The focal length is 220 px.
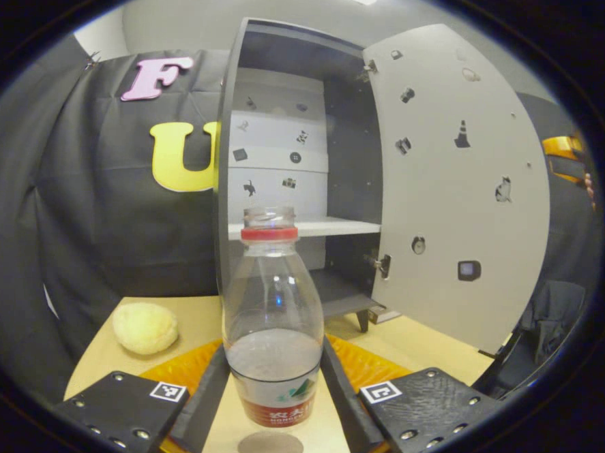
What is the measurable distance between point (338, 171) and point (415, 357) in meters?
0.67

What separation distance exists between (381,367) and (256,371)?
70 millimetres

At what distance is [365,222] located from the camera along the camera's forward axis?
56.4 cm

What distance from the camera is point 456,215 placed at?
0.32m

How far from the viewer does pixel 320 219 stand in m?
0.61

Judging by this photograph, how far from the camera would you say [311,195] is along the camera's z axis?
2.338 ft

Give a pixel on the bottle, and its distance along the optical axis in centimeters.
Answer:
(272, 310), 10.0 centimeters

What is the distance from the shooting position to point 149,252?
0.61 meters

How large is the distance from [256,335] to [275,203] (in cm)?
59.3

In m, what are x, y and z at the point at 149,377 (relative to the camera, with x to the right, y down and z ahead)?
(-0.076, 0.090, 0.064)

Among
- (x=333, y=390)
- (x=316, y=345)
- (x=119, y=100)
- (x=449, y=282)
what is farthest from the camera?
(x=119, y=100)

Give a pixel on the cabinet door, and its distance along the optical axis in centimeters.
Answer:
[453, 188], 32.1 centimeters

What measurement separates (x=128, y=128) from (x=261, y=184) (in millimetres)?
595

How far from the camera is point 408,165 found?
0.41m

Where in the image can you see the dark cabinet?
[231, 154]

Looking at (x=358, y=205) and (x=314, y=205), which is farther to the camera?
(x=314, y=205)

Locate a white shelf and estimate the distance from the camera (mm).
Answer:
[310,227], 439 mm

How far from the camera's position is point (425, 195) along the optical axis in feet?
1.26

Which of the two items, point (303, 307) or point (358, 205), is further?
point (358, 205)

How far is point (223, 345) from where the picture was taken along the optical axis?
119 millimetres

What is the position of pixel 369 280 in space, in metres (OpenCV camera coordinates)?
(0.178, 0.157, 0.537)

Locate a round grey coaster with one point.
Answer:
[271,447]
